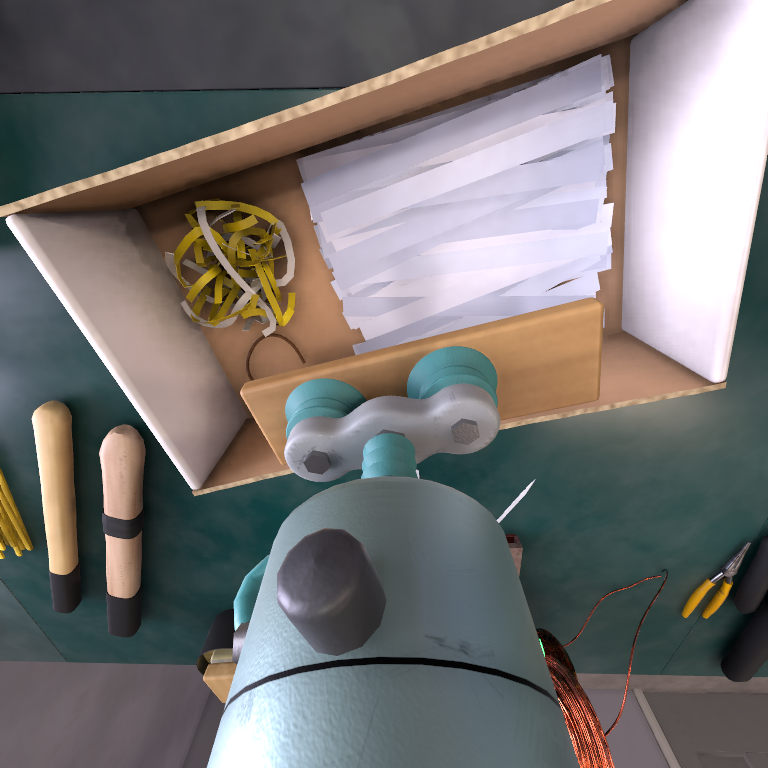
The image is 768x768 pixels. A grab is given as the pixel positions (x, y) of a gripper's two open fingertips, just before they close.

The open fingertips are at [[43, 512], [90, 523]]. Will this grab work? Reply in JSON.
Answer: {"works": true}

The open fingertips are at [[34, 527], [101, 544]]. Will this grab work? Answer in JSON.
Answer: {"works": true}

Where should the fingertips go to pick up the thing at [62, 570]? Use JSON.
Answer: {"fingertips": [[32, 516], [102, 536]]}

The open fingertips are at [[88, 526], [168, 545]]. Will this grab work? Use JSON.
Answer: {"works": true}

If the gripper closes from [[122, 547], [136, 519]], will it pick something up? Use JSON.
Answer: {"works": false, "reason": "too_narrow"}

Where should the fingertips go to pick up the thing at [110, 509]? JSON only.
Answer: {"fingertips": [[103, 535], [155, 547]]}

